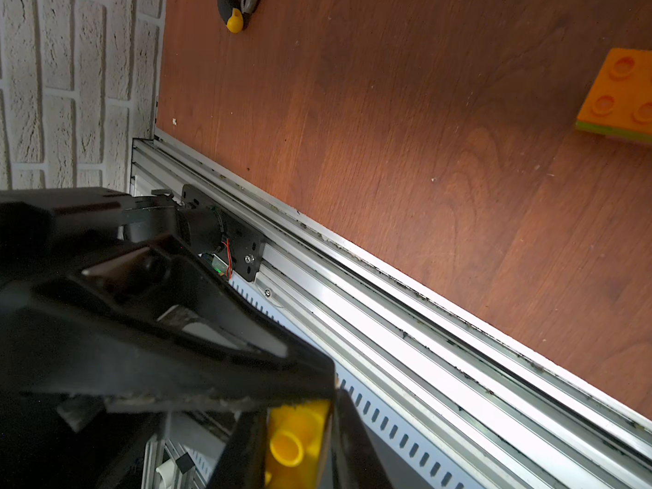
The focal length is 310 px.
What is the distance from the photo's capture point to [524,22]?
229mm

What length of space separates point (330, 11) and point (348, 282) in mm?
262

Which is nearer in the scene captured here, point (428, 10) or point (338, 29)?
point (428, 10)

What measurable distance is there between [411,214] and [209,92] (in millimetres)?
336

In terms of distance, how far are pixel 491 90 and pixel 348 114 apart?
127 mm

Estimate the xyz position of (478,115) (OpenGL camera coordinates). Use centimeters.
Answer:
(11.9, 9.6, -25.3)

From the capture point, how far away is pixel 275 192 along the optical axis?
386mm

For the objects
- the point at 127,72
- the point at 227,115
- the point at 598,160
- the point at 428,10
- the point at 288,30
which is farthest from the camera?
the point at 127,72

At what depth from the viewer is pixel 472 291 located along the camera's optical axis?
0.902 ft

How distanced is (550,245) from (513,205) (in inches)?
1.43

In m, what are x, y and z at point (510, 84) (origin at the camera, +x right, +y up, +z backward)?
(0.136, 0.111, -0.239)

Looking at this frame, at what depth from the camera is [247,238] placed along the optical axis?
16.11 inches

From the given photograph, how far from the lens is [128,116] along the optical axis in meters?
0.56

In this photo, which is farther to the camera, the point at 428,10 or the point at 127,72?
the point at 127,72

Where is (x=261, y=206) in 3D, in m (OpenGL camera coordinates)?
(-0.086, 0.047, -0.404)

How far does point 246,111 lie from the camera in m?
0.40

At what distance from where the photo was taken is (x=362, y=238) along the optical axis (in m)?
0.33

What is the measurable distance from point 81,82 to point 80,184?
175mm

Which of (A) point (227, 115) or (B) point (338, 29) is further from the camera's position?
(A) point (227, 115)

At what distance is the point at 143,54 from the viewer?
1.756 feet

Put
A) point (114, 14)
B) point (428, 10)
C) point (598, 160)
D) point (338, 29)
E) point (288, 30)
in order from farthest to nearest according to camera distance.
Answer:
point (114, 14), point (288, 30), point (338, 29), point (428, 10), point (598, 160)

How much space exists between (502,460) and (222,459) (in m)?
0.29

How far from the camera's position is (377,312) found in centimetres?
33.1
